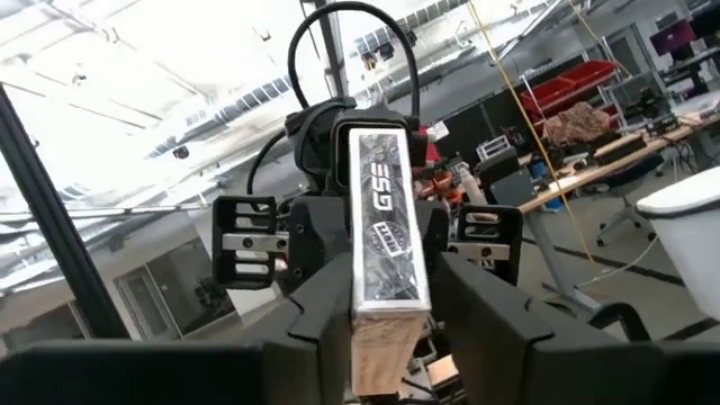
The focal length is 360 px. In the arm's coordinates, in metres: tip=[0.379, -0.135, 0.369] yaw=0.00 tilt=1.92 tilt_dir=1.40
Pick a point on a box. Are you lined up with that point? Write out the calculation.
Box: at (390, 293)
Where the gripper would land if it went straight down: (396, 266)
Gap right in the image: about -0.005 m
Gap up in the image: about -0.022 m
Image right, in the arm's axes = (cos(yaw), sin(yaw)) = (cos(0.00), sin(0.00)) = (1.000, 0.000)
Image up, in the arm's axes = (-sin(yaw), cos(yaw)) = (0.000, 1.000)
Move = gap right * image right + gap up * image up = -0.005 * (1.000, 0.000) + (-0.022) * (0.000, 1.000) = (-0.005, -0.022) m
New position = tip + move = (0.379, -0.135) + (-0.005, -0.022) = (0.374, -0.157) m
Distance to move = sqrt((-0.005)^2 + (-0.022)^2) = 0.023 m
Lined up (within 0.02 m)? 0.023 >= 0.02, so no
